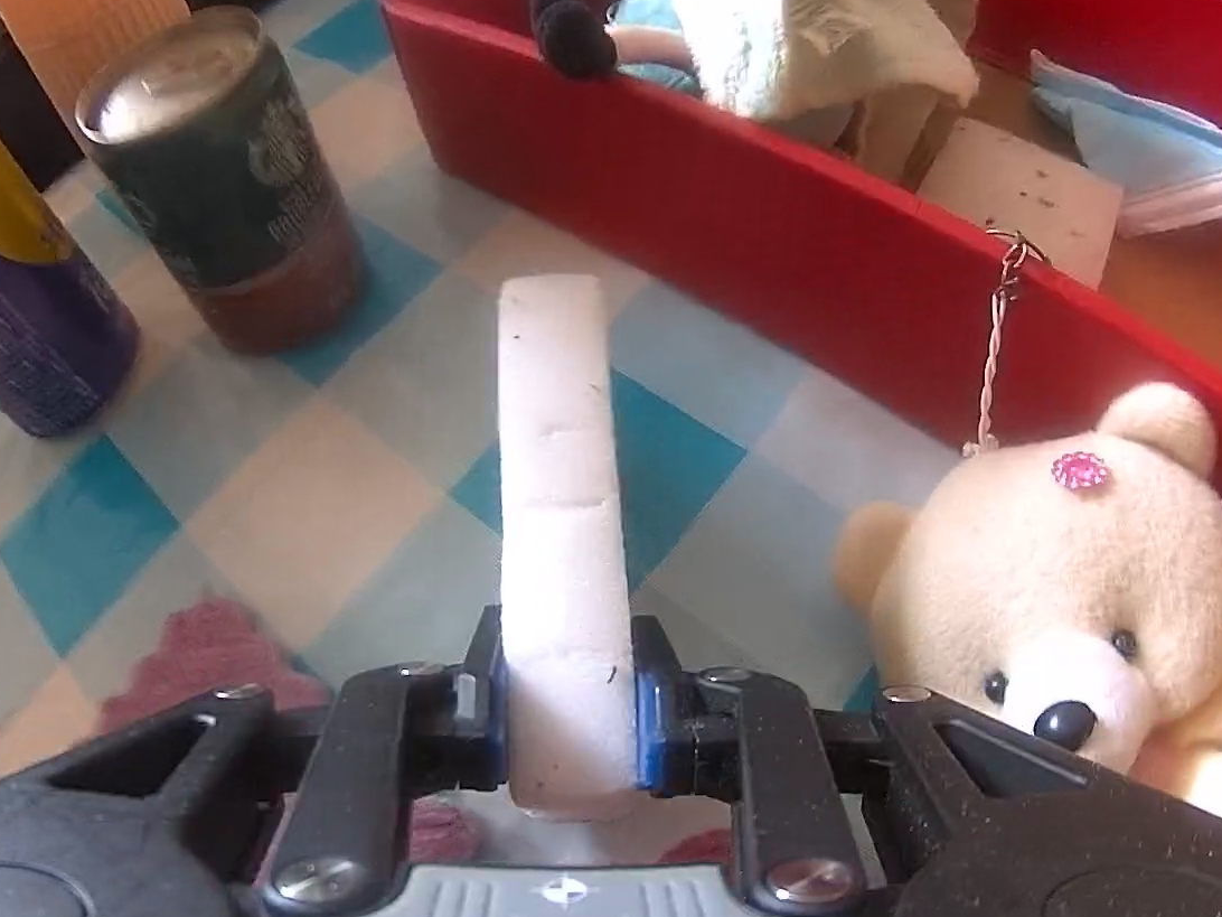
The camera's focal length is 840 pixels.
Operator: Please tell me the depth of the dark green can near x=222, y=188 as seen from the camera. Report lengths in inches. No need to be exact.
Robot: 7
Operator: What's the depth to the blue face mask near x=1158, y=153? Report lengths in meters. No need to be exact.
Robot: 0.20
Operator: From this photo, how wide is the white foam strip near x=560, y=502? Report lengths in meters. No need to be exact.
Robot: 0.02
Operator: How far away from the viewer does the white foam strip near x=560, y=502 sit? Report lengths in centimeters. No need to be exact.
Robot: 13
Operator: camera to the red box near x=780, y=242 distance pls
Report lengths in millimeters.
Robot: 186
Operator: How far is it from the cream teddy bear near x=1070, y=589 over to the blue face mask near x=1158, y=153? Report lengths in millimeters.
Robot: 170
